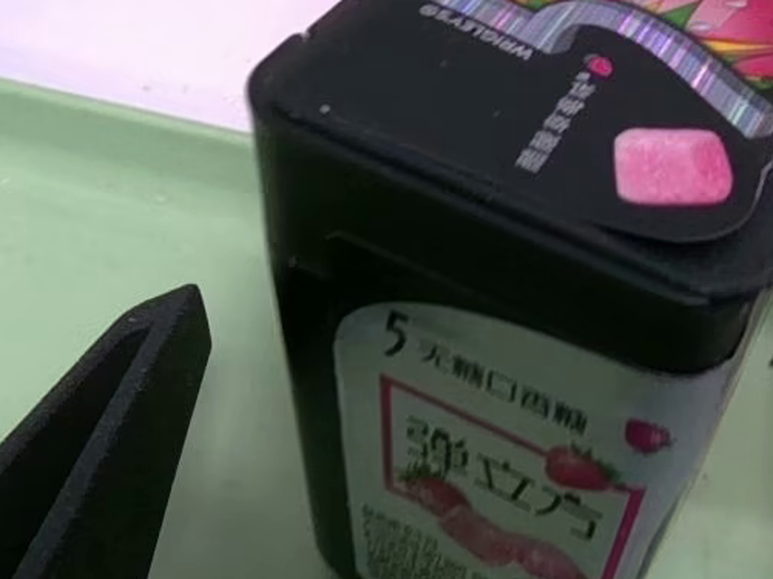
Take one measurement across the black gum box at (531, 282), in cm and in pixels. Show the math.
Actual size ≈ 3.9 cm
Opposite edges: (263, 189), (739, 355)
Size in pixels = √((739 - 263)² + (355 - 189)²) = 504 px
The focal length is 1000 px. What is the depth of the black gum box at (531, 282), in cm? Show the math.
Depth = focal length · actual size / size in pixels = 1000 · 3.9 / 504 = 7.7 cm
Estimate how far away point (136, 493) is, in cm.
9.6
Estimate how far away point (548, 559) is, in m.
0.099
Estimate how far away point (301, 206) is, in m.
0.078
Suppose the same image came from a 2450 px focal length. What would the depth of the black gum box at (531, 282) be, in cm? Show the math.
Depth = focal length · actual size / size in pixels = 2450 · 3.9 / 504 = 19.0 cm
